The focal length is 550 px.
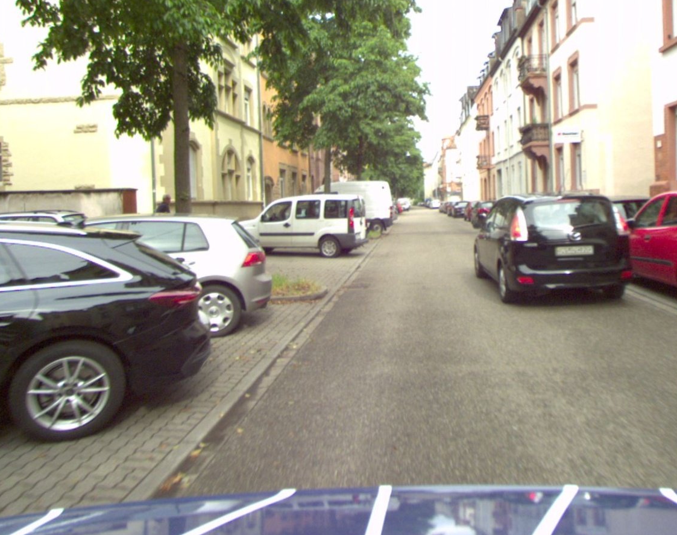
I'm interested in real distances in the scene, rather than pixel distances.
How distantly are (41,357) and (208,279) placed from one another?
9.43ft

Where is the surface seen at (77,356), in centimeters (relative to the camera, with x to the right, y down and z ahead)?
(-166, 56, 381)

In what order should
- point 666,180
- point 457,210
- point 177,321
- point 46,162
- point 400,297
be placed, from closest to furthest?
point 177,321, point 400,297, point 666,180, point 46,162, point 457,210

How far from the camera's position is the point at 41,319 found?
3.78 m

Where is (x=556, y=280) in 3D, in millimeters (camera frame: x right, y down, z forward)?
(2736, 159, 6613)

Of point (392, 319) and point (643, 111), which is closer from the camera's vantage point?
point (392, 319)

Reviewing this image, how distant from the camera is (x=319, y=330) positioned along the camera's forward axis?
303 inches

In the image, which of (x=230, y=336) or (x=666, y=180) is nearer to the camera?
(x=230, y=336)

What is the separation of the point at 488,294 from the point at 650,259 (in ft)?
9.08

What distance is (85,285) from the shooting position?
401cm

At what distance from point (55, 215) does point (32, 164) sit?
507 centimetres

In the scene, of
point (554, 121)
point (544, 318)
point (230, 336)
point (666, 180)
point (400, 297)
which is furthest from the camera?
point (554, 121)

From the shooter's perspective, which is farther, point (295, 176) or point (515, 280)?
point (295, 176)

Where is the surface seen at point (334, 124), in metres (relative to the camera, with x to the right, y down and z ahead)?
(0.00, -6.29, 23.71)

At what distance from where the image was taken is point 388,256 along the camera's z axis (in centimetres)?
1699

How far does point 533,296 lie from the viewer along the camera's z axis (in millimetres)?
6764

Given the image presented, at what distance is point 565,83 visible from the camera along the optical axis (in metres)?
22.7

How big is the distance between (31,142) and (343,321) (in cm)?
1626

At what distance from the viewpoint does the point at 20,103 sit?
19.3 meters

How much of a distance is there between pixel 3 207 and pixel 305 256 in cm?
864

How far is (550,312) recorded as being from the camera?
23.1 ft

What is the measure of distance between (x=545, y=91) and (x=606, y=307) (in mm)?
20998

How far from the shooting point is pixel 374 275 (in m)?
13.1
